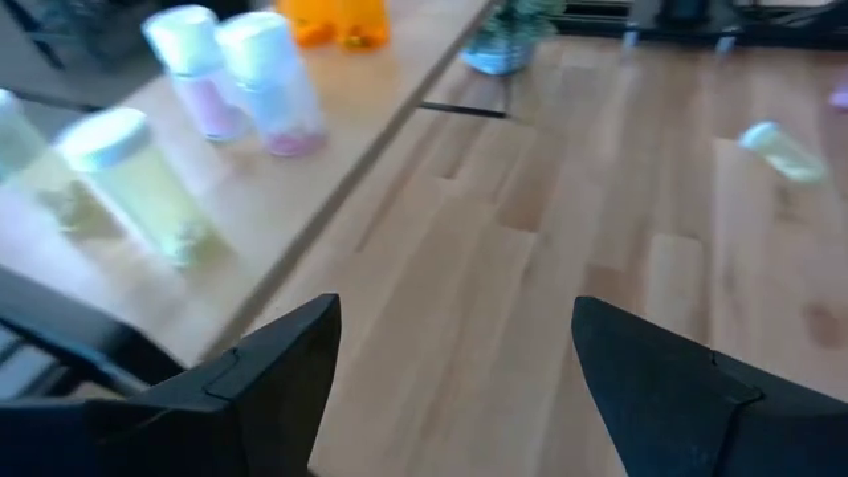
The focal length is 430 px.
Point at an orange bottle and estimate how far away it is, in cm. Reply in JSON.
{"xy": [358, 32], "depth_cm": 29.5}
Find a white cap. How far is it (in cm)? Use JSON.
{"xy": [110, 134], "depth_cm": 14.0}
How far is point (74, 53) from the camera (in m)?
3.11
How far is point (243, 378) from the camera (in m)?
0.06
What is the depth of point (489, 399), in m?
0.27
